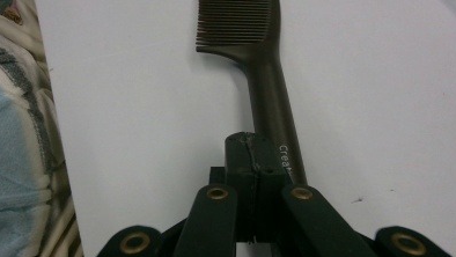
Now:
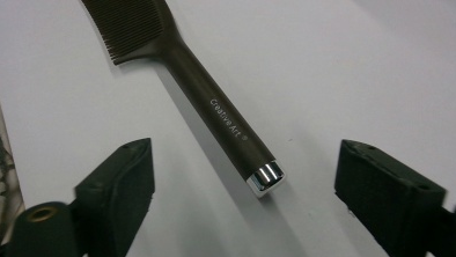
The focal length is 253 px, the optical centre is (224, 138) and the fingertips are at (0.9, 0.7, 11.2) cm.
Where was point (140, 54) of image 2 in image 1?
[228, 53]
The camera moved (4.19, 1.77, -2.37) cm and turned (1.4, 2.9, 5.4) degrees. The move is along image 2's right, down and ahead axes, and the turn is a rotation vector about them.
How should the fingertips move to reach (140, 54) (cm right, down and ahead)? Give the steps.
In image 1: (228, 53)
Lens distortion: small
With the camera's turn undone = (228, 53) rotated by (-1.4, -2.9, -5.4) degrees = (208, 60)
Shift in x = 208 - 140 = 68 px
Pixels from centre = 208 - 224 = -16 px
Depth = (focal length · move right - pixels from centre · move ahead) / shift = (253 · 4.19 - (-16) · (-2.37)) / 68 = (1060.07 - 37.92) / 68 = 1022.15 / 68 = 15.0 cm
Right of the camera = (x - centre x) · depth / focal length = (140 - 224) · 15.0 / 253 = -5.0 cm
Down from the camera = (y - centre y) · depth / focal length = (54 - 138) · 15.0 / 253 = -5.0 cm
From the fingertips = (right, down, depth) - fingertips = (-5.0, -5.0, 15.0) - (0.9, 0.7, 11.2) = (-5.9, -5.7, 3.8) cm
Between the fingers? no
